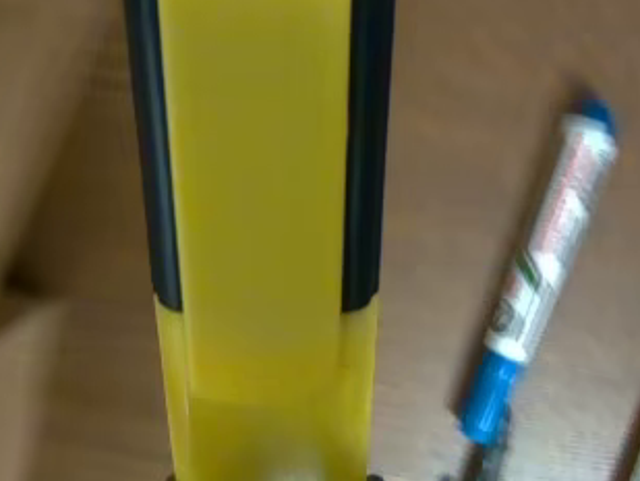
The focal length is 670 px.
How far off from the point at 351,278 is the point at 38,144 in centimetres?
24.6

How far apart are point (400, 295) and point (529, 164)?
7.5cm

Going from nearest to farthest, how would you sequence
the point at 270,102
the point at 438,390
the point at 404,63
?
the point at 270,102
the point at 404,63
the point at 438,390

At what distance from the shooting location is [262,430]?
2.87 inches

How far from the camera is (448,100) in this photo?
10.96 inches

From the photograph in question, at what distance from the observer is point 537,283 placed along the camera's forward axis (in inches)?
11.22

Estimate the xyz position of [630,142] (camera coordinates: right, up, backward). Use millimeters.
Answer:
(126, 40, -283)

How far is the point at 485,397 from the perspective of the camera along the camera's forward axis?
291 mm

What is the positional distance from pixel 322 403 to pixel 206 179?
2.7 centimetres

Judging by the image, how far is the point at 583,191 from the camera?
0.918 feet

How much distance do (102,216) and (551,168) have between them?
18.9cm

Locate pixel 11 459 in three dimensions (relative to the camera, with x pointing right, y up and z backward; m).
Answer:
(-0.143, -0.101, -0.299)

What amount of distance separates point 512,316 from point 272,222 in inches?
9.57

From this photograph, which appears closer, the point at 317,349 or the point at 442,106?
the point at 317,349

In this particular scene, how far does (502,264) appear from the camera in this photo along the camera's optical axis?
29.0 cm

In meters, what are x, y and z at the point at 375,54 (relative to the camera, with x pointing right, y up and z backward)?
(0.005, 0.017, -0.061)

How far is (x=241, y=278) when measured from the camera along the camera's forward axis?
0.067 metres

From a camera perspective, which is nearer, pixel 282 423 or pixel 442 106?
pixel 282 423

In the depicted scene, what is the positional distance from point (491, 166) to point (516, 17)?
5.9 centimetres

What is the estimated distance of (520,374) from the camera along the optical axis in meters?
0.293

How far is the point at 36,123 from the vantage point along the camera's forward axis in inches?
10.88

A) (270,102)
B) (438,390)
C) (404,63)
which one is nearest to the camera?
(270,102)

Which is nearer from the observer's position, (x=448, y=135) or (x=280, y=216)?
(x=280, y=216)
